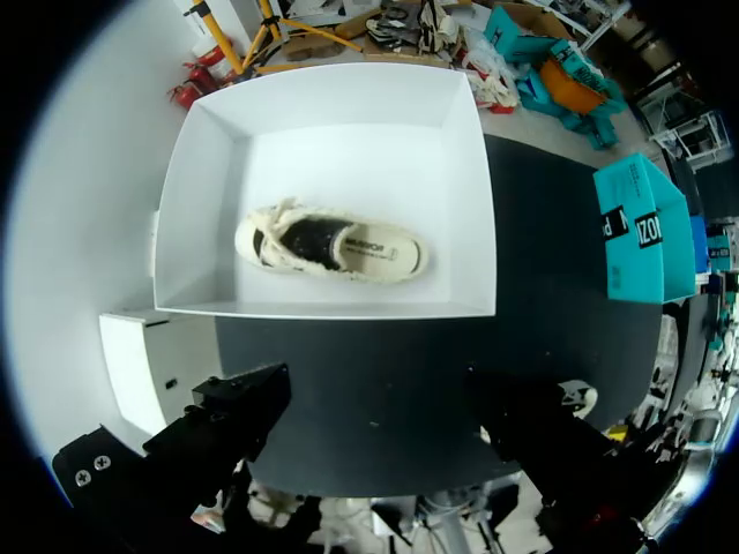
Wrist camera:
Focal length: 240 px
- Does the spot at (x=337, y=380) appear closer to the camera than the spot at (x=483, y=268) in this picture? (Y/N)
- N
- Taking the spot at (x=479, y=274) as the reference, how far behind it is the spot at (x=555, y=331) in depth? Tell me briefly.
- Roughly 119 mm farther from the camera.
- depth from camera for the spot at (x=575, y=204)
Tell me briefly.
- It's roughly 353 mm from the lens.
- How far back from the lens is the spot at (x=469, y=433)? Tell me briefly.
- 353 mm, roughly.
